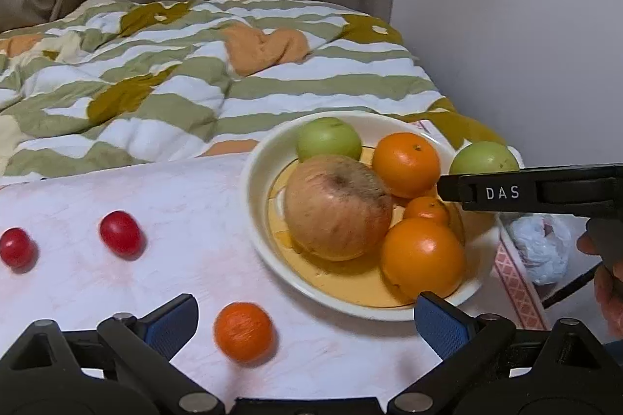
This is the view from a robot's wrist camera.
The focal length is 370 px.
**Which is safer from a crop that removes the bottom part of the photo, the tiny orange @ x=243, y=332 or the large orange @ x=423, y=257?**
the large orange

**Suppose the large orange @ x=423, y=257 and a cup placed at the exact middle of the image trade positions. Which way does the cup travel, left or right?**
right

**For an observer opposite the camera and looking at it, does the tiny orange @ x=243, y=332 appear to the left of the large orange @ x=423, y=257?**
no

